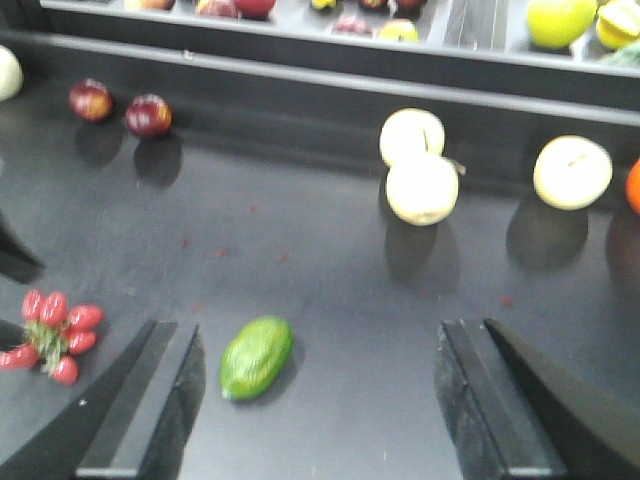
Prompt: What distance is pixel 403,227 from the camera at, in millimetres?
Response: Depth: 609 millimetres.

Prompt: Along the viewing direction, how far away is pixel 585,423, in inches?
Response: About 3 inches from the camera.

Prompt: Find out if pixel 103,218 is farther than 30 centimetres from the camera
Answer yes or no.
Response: yes

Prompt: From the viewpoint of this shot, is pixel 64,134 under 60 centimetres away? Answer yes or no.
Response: no

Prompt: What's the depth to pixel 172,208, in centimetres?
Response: I'd estimate 64 centimetres.

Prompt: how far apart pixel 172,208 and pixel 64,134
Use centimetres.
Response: Looks like 25 centimetres.

